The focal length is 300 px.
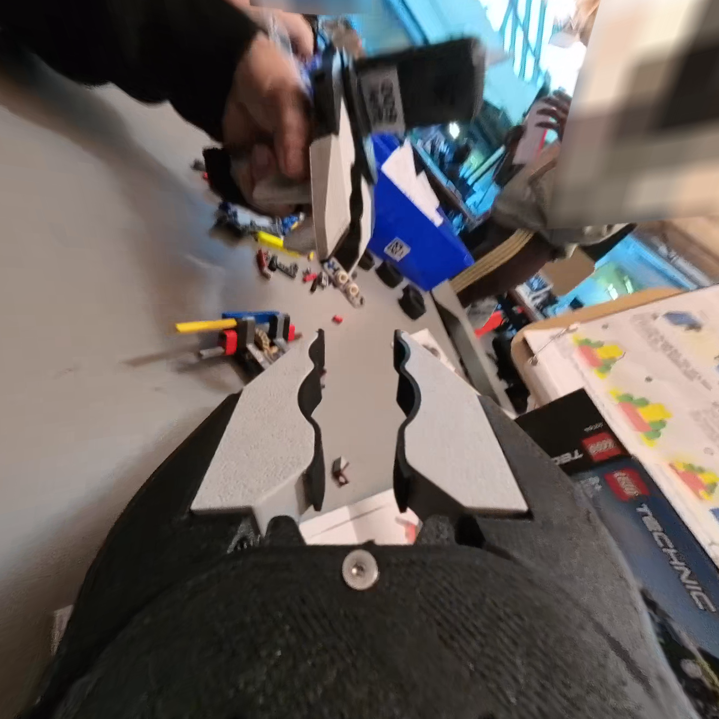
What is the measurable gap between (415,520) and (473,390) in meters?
0.15

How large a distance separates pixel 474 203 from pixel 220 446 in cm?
512.9

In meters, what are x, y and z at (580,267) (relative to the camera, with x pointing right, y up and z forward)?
(1.243, 0.515, 1.696)

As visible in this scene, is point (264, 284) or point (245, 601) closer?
point (245, 601)

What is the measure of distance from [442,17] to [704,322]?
19.437 feet

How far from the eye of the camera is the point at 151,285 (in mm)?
188

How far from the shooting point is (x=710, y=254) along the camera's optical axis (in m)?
4.91

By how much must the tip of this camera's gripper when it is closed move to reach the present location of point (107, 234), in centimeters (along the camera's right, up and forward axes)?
(-15.5, 6.3, 3.3)

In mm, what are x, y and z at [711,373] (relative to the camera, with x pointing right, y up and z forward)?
(389, -15, 333)

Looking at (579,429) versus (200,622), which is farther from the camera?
(579,429)

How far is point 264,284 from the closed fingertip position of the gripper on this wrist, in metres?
0.15

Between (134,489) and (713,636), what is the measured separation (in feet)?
1.05

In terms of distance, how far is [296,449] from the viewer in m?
0.07

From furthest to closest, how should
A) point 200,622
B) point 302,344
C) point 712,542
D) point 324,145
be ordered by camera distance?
1. point 712,542
2. point 324,145
3. point 302,344
4. point 200,622

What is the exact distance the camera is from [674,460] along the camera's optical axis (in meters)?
0.30

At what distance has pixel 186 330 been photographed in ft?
0.50

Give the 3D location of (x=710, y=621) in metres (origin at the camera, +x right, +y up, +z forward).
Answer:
(0.205, -0.153, 0.176)

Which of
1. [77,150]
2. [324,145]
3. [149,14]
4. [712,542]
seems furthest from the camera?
[712,542]

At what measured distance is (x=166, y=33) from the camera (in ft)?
0.61

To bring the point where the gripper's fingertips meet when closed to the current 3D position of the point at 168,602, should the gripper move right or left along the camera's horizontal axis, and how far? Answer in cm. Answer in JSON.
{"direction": "left", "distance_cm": 2.9}

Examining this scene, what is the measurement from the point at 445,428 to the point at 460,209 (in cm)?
364.6

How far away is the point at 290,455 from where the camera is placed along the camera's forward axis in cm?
7.3

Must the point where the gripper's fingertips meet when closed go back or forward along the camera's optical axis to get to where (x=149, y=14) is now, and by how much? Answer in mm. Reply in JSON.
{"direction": "forward", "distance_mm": 28}

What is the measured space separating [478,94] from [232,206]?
0.712ft

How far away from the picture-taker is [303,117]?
0.563 feet

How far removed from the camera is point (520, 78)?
14.143ft
